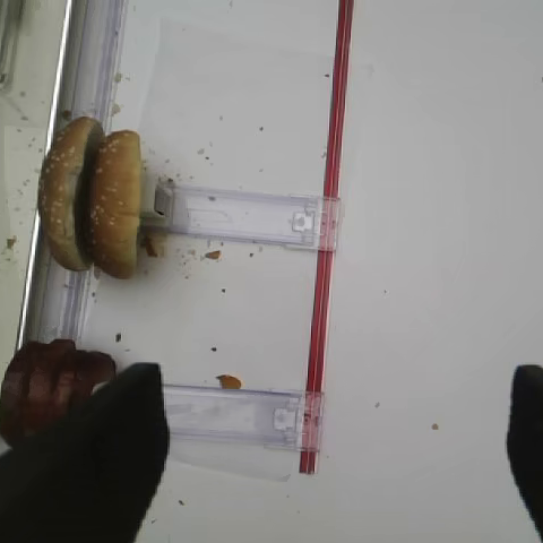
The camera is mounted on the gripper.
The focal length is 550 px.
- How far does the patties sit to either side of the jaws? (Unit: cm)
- 15.8 cm left.
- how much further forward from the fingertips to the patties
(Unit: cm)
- 15.9 cm.
